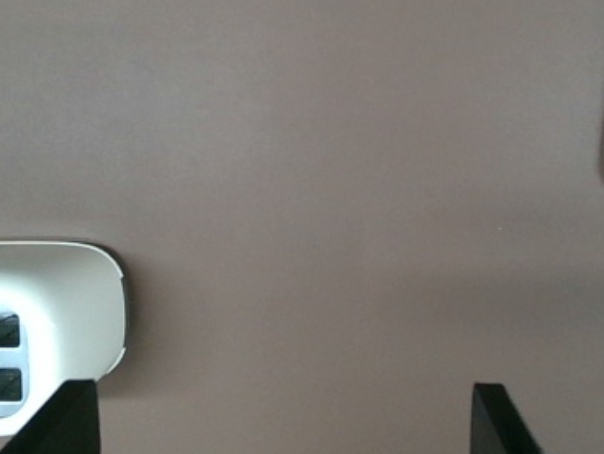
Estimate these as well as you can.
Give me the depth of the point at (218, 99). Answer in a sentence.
The camera's distance to the point at (218, 99) comes out to 62.1 centimetres.
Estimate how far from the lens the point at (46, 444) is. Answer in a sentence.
From the viewpoint of this photo, the point at (46, 444) is 12.7 centimetres away.
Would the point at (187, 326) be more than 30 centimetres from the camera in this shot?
Yep.
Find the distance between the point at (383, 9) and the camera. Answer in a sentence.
The point at (383, 9) lies at roughly 60.4 centimetres from the camera.
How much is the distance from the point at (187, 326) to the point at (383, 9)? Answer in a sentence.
A straight line from the point at (187, 326) to the point at (383, 9) would be 37.0 centimetres long.
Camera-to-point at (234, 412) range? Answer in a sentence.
From the viewpoint of this photo, the point at (234, 412) is 65.5 centimetres away.
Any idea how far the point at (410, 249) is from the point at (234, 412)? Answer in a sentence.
The direct distance between the point at (410, 249) and the point at (234, 412) works out to 24.0 centimetres.
